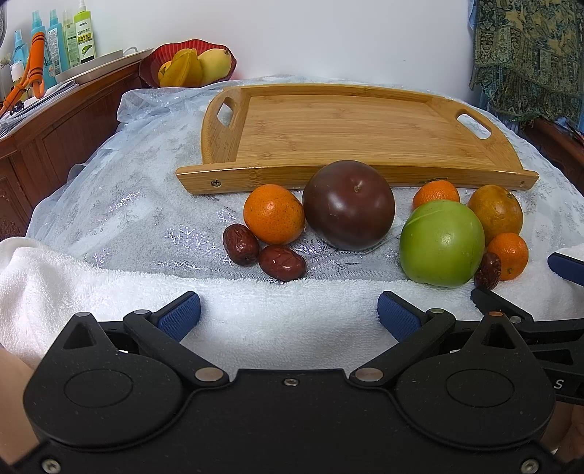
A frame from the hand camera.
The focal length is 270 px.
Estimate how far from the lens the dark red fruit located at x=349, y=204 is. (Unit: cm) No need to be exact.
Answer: 16 cm
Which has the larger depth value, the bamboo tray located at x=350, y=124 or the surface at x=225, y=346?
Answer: the bamboo tray located at x=350, y=124
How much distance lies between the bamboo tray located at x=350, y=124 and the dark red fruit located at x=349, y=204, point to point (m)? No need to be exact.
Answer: 0.19 m
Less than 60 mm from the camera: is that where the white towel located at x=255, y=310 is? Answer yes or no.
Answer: no
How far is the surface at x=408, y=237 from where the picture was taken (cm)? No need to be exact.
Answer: 15 cm
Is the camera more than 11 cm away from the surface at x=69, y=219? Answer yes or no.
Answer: yes
